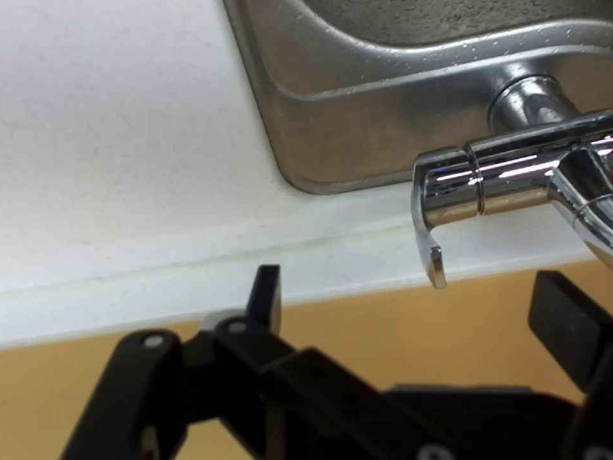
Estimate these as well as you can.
Of the two, point (430,69) and point (39,327), the farther is point (39,327).
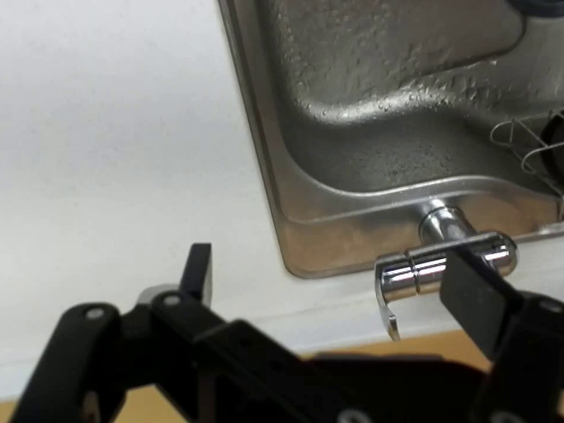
Of the two, point (531,26) and point (199,86), the farther is point (531,26).
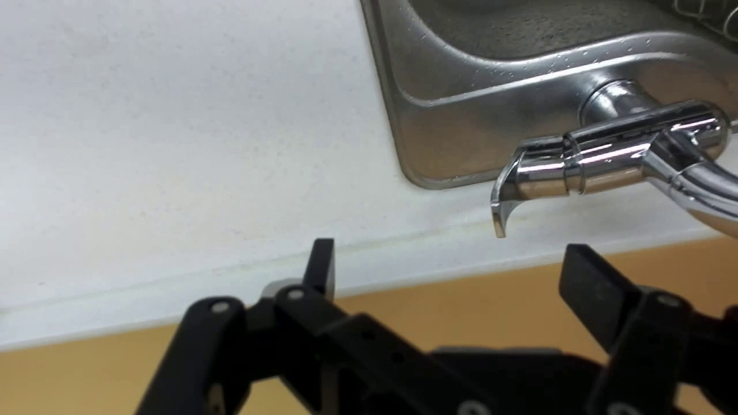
Of the two, point (461,161) and point (181,289), the farther is point (181,289).
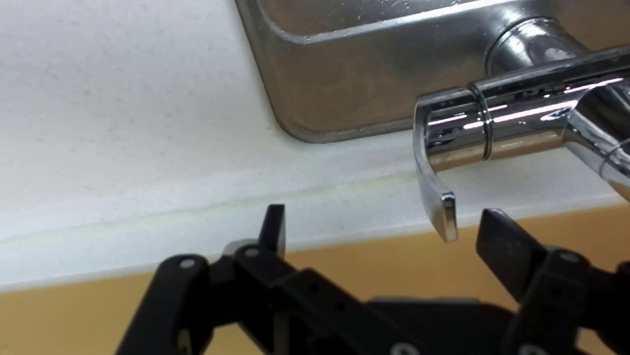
Of the two, point (285,43) and point (601,211), the farther is point (601,211).
